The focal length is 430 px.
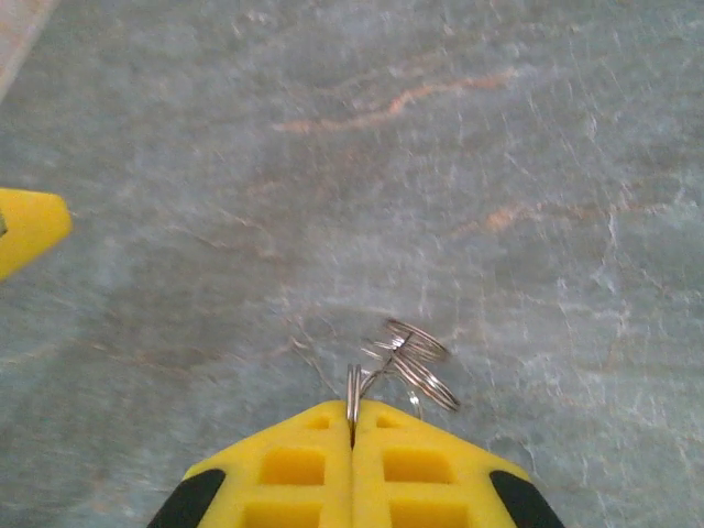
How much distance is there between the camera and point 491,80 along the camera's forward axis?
28.9cm

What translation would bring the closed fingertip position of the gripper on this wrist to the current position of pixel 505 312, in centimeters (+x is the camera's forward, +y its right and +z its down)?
(15.3, 8.5, -0.5)

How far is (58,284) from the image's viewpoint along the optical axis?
1.185 feet

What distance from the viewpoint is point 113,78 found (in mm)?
413

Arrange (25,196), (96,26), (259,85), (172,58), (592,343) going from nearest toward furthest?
(25,196)
(592,343)
(259,85)
(172,58)
(96,26)

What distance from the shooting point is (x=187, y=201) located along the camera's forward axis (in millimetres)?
341

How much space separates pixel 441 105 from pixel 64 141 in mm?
359

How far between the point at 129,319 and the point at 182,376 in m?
0.069

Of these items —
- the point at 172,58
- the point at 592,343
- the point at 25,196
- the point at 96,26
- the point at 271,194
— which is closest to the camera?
the point at 25,196

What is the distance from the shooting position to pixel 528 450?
8.81 inches

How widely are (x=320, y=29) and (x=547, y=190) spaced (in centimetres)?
22.5

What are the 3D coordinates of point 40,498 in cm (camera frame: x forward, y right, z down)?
(30.8, -22.8, 17.2)

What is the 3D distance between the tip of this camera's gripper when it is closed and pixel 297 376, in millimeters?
188

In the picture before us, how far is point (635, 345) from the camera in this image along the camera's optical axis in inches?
8.74

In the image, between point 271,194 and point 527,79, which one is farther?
point 271,194

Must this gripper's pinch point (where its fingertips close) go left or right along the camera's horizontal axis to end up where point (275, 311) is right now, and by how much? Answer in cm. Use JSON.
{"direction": "left", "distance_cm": 5.5}

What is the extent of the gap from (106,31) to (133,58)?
0.209ft

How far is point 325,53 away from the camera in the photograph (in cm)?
34.0

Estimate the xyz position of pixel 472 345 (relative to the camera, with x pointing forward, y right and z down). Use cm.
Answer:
(24.7, 6.7, 4.9)

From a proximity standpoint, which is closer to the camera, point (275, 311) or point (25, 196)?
point (25, 196)

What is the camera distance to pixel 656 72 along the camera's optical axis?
0.257 m

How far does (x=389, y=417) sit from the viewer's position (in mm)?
81

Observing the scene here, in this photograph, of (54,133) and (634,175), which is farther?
(54,133)

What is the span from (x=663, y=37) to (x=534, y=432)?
24.9 cm

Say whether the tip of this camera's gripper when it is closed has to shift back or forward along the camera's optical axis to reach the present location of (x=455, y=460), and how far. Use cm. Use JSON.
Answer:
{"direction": "back", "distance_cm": 2.6}

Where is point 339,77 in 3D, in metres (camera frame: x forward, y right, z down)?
(0.329, -0.013, -0.140)

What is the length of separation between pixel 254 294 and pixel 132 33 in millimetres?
318
